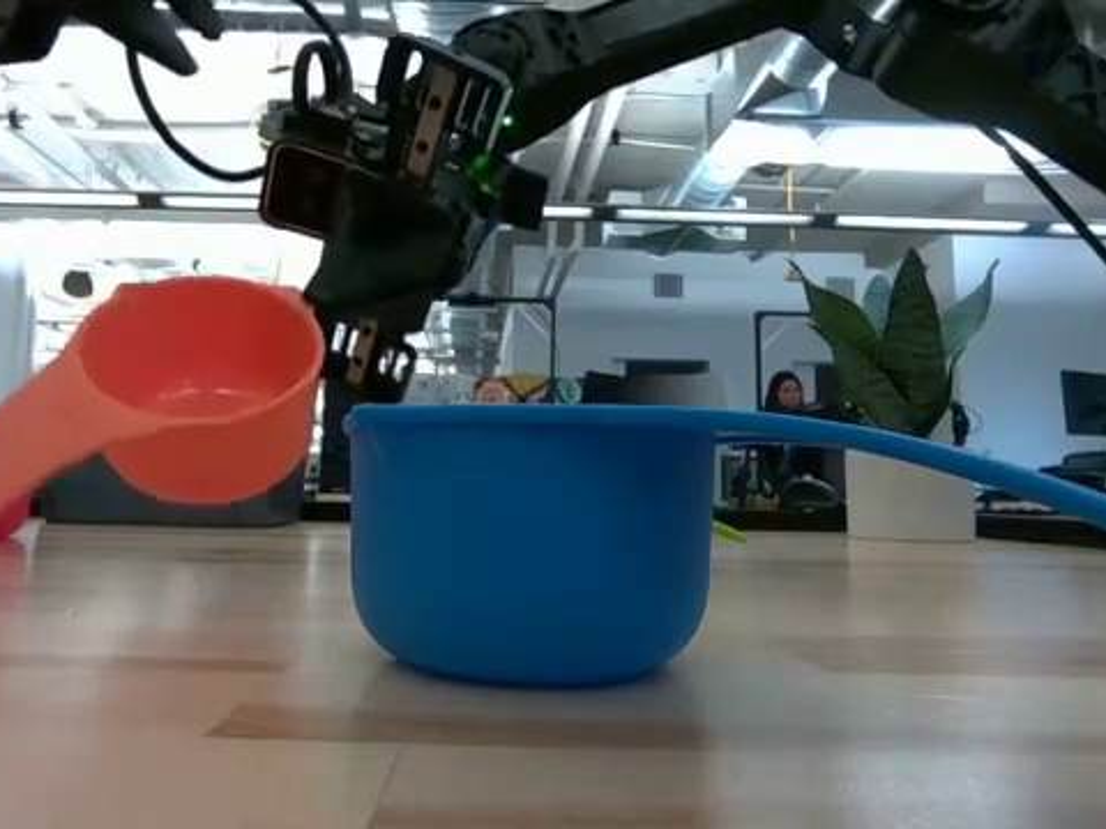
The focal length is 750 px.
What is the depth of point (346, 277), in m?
0.301
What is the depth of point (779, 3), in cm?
42.3
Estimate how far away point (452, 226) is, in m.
0.334
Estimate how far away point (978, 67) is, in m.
0.393
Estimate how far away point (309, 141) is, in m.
0.366
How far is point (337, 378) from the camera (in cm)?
40.5
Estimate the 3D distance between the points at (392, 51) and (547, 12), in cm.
15.2
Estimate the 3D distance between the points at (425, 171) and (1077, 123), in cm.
33.8
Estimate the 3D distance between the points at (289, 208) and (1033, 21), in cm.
38.8
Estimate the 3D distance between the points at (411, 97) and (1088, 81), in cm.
34.7
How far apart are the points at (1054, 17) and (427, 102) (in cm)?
32.2
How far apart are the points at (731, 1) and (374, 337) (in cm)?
27.4
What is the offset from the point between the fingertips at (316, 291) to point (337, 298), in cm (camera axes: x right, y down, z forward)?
0.7, 0.2, 0.4
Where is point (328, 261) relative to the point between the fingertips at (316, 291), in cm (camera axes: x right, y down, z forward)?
0.3, -1.3, 0.6
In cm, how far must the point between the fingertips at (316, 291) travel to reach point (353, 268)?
1.8
